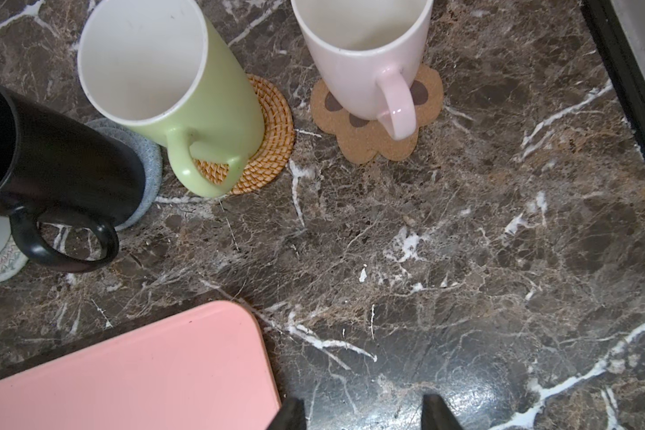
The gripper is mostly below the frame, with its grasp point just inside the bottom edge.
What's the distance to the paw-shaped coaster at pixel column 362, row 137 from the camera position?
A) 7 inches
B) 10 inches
B
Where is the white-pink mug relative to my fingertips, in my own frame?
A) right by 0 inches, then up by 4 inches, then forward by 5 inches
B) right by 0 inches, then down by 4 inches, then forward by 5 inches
A
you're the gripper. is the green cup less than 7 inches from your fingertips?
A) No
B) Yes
A
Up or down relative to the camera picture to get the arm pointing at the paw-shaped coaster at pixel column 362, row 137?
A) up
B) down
A
